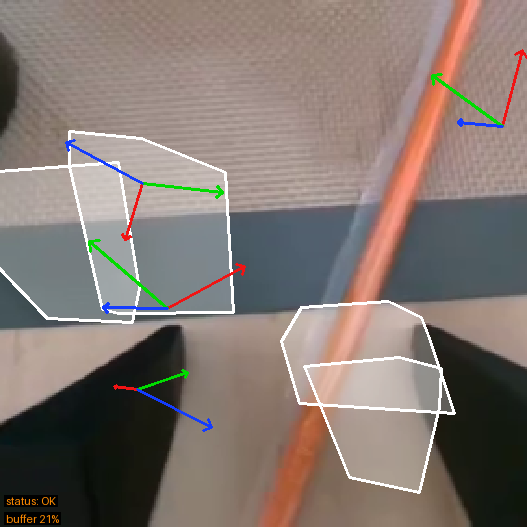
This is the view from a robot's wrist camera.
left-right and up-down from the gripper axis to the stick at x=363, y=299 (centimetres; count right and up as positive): (1.3, 1.3)
